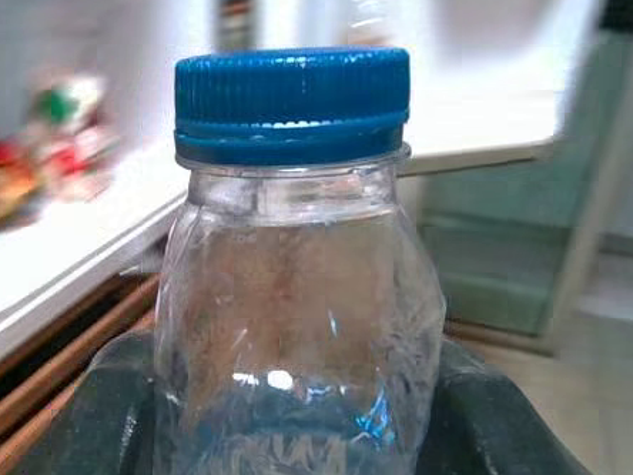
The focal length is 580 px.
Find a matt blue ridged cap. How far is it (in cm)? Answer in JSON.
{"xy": [291, 100], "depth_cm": 6.4}
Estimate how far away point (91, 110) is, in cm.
51.1
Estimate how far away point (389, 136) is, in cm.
6.8
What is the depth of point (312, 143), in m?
0.065
